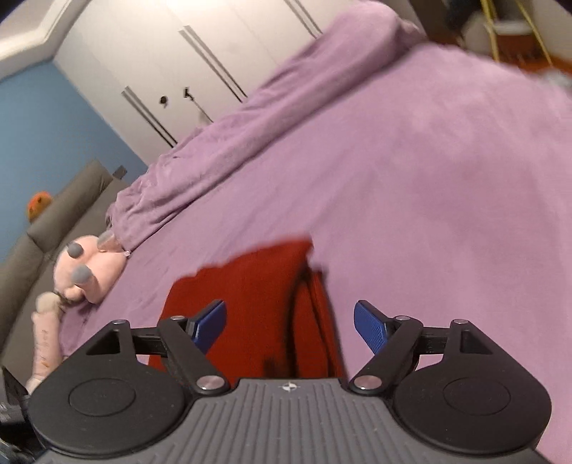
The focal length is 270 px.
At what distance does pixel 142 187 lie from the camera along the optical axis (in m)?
1.042

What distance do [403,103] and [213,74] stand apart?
190.7cm

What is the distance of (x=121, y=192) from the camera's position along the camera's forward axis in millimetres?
1074

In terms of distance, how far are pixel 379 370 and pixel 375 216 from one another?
0.249 meters

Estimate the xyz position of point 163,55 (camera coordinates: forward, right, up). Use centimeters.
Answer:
(159.7, -102.6, 155.8)

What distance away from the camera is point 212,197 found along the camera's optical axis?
721 millimetres

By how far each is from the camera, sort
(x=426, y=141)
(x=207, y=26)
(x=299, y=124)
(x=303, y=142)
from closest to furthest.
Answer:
(x=426, y=141) < (x=303, y=142) < (x=299, y=124) < (x=207, y=26)

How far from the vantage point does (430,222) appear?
9.26 inches

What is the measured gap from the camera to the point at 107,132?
196.8 cm

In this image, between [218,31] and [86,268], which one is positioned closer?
[86,268]

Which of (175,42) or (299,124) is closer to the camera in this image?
(299,124)

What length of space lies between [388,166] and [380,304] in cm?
20.5

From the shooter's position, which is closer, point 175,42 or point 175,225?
point 175,225

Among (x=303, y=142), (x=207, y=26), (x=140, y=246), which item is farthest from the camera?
(x=207, y=26)

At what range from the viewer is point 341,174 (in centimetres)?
39.3

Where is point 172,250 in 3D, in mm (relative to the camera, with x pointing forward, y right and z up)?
(652, -305, -16)

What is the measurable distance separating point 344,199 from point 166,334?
1.004ft

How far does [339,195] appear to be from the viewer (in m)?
0.361

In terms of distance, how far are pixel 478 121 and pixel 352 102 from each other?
0.363m

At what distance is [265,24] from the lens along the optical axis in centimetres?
146.2

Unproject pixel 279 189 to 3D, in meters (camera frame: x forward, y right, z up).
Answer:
(0.488, -0.016, 0.103)

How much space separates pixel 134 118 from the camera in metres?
1.975

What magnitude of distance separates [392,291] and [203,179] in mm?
712
